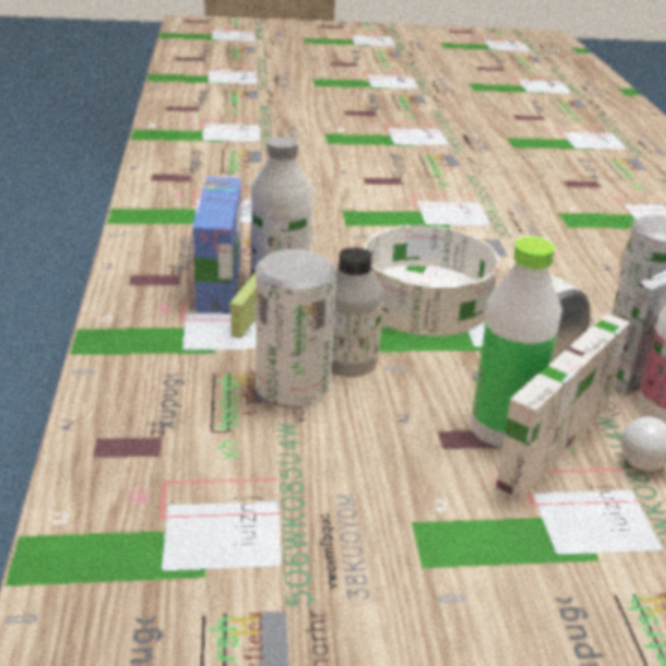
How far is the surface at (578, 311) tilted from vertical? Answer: 0 deg
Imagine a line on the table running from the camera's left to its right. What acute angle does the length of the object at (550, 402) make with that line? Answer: 51 deg
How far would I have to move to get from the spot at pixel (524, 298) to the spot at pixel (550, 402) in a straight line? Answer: 3.2 inches
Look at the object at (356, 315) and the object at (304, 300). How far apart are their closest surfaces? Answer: 0.4 inches
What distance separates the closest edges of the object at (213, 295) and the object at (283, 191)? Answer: 0.5 inches
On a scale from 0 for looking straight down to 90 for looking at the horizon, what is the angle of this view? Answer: 58 deg
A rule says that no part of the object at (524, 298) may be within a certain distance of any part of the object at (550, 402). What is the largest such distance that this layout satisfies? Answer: 0.3 inches
